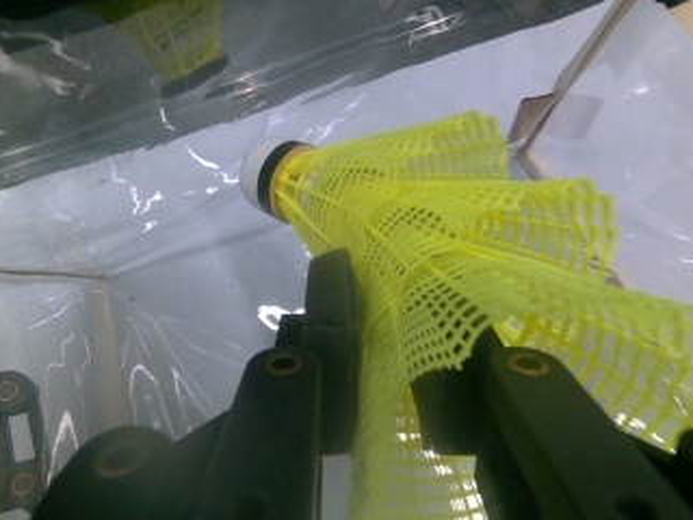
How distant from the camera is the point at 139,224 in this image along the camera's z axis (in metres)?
0.245

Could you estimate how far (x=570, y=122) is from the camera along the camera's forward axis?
27.4 cm

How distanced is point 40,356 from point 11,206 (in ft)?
0.294

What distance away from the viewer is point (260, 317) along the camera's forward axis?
22.5cm

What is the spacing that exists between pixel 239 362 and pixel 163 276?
0.060m

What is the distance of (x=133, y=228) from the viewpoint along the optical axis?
244mm

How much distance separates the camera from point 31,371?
213mm

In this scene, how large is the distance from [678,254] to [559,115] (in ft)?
0.311

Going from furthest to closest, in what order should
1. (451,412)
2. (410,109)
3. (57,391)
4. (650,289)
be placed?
(410,109)
(650,289)
(57,391)
(451,412)

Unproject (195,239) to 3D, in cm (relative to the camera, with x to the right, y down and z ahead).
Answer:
(-7.8, -1.1, 24.1)

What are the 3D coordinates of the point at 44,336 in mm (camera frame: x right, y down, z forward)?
(-144, 37, 219)

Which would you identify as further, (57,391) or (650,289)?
(650,289)

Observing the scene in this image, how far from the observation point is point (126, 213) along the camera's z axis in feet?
0.812

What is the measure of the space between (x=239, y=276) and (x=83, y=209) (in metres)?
0.096

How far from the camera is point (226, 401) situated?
20.9 cm

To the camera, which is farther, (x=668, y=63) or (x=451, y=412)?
(x=668, y=63)

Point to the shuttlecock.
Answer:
(440, 237)

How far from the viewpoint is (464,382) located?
7.8 cm
